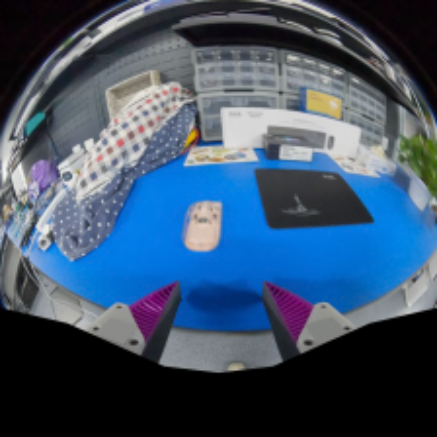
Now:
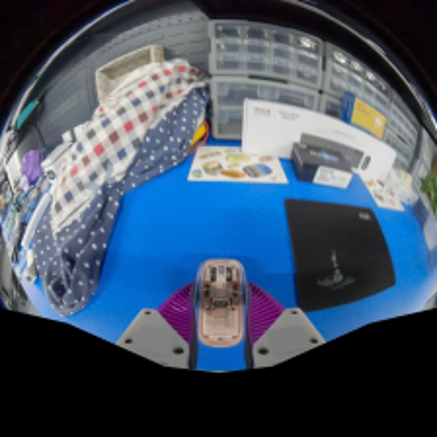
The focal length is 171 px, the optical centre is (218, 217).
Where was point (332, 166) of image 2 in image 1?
[293, 144]
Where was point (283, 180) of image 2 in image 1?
[255, 159]
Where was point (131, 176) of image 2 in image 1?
[142, 164]
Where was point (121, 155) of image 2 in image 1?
[136, 148]
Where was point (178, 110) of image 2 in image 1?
[175, 119]
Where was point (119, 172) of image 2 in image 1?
[134, 160]
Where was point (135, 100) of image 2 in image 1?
[144, 111]
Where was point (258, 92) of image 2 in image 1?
[232, 102]
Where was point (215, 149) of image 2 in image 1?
[204, 147]
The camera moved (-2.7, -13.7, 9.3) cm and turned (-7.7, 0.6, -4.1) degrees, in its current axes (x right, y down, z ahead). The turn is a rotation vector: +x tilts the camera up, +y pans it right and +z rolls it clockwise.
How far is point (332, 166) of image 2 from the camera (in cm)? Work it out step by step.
Match in image 1: (293, 144)
Lens distortion: too large to triangulate
Depth by eye ≈ 30.6 cm
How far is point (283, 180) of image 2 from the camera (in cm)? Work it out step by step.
Match in image 1: (255, 159)
Lens distortion: too large to triangulate
Depth by eye ≈ 34.7 cm
